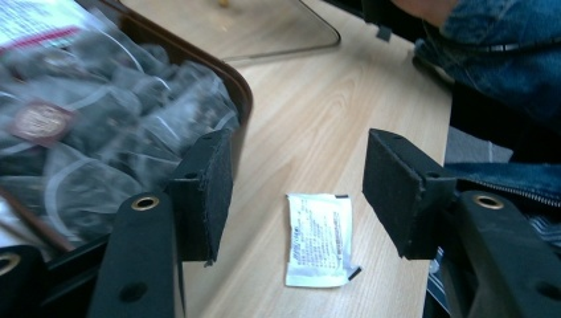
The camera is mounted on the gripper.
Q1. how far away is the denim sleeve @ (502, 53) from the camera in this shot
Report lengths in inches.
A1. 12 inches.

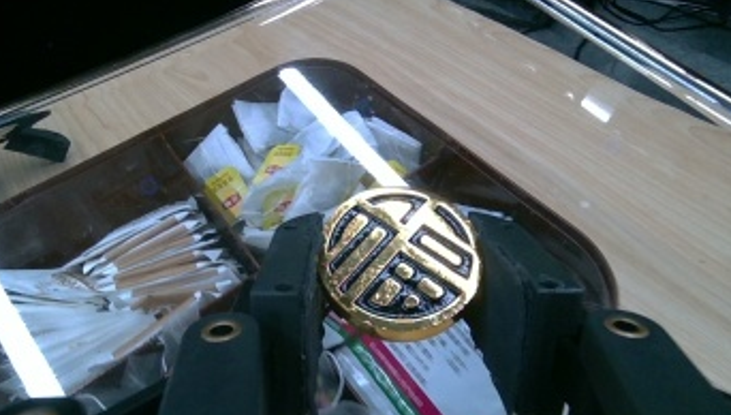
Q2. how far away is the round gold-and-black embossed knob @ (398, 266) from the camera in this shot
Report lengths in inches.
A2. 4 inches.

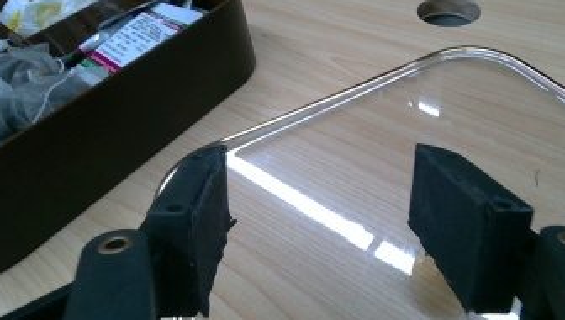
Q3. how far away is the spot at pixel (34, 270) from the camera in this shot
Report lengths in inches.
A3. 8 inches.

